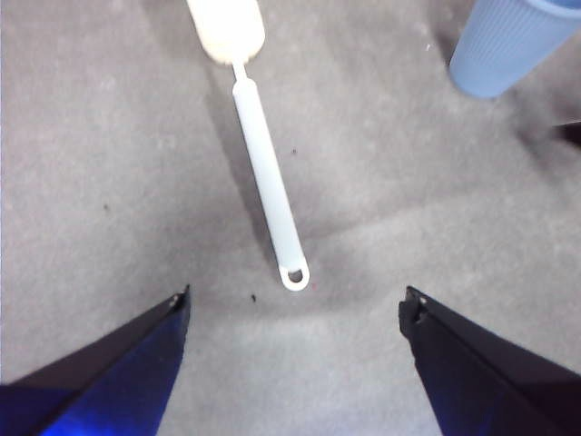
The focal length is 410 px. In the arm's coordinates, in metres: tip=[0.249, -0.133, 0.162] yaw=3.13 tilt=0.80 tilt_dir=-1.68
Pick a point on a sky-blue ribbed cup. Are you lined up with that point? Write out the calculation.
Sky-blue ribbed cup: pixel (509, 35)
Spot straight below the gripper: (274, 357)
Offset right in the image ≈ 0.156 m
Offset up in the image ≈ 0.207 m
Image right, in the arm's axes = (cos(yaw), sin(yaw)) = (cos(3.13), sin(3.13)) = (-1.000, 0.012)
Image up, in the arm's axes = (-sin(yaw), cos(yaw)) = (-0.012, -1.000)
Move = offset right × image right + offset up × image up = 0.156 × (-1.000, 0.012) + 0.207 × (-0.012, -1.000) = (-0.158, -0.205) m
Goal = tip + move = (0.249, -0.133) + (-0.158, -0.205) = (0.091, -0.338) m
Length of the move = √((-0.158)² + (-0.205)²) = 0.259 m
Lined up (within 0.02 m)? 0.259 ≥ 0.02, so no
